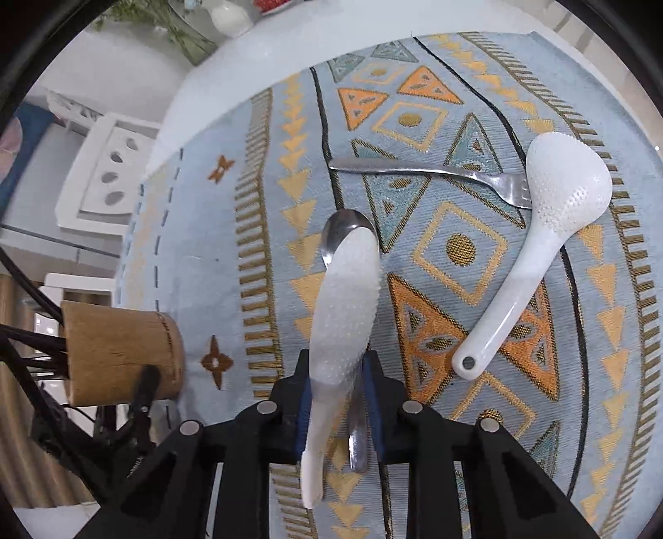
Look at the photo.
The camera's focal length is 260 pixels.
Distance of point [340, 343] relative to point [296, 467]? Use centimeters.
Estimated: 11.7 centimeters.
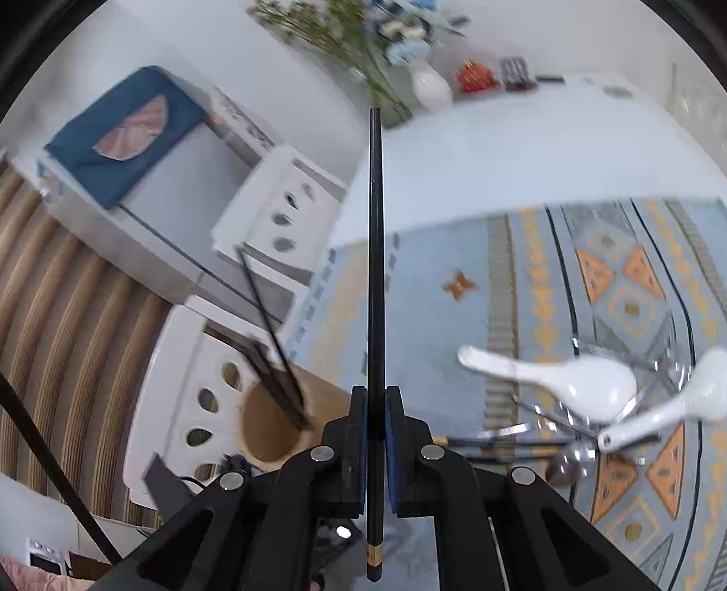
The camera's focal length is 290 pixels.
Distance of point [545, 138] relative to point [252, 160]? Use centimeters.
Estimated: 103.7 centimeters.
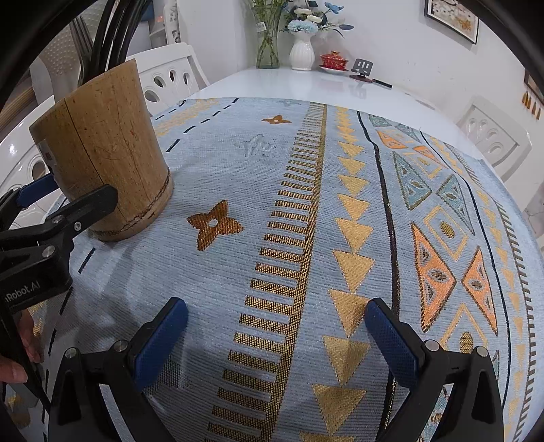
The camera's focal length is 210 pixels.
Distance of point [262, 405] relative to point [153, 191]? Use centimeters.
Estimated: 15.9 centimeters.
